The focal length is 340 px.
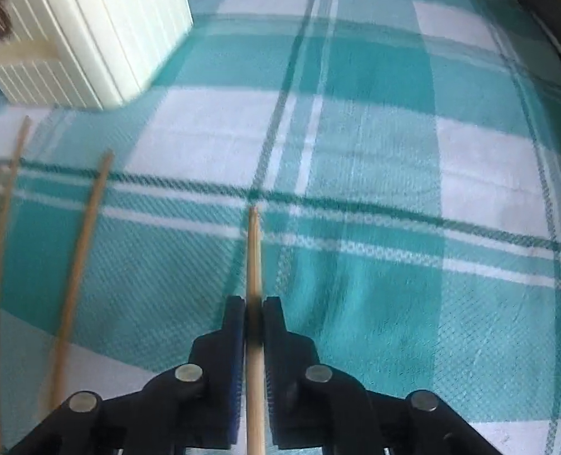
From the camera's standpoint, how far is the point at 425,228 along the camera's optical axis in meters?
0.162

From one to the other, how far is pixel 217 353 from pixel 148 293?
86mm

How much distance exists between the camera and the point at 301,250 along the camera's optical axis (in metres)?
0.160

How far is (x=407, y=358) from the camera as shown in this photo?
13.6 centimetres

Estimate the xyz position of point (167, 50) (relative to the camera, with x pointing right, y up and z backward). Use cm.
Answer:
(-8.4, 13.4, -22.4)

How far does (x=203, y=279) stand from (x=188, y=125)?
0.322ft

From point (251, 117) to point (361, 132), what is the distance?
6.6 cm

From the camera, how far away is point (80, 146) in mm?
194

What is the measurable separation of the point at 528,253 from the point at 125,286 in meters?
0.214

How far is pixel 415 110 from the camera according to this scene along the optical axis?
198 millimetres

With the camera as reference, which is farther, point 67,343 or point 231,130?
point 231,130

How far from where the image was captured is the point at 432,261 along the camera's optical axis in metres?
0.155

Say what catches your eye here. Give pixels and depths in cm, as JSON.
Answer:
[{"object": "single wooden chopstick", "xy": [254, 253], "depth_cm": 14.8}]

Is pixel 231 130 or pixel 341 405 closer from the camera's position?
pixel 341 405

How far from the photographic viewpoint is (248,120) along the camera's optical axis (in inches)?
7.73

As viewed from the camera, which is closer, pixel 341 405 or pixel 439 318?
pixel 341 405

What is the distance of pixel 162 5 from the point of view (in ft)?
0.644

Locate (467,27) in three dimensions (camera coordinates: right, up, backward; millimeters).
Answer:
(183, 186, -249)
